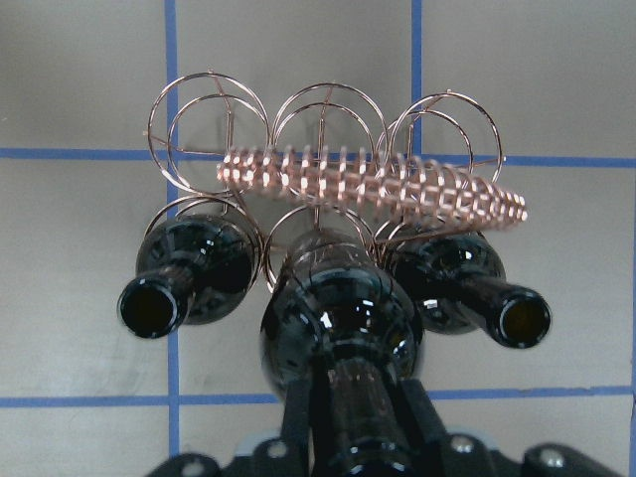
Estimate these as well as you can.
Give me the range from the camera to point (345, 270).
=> 202 mm
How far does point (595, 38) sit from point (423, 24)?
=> 179 mm
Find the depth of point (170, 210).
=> 438 mm
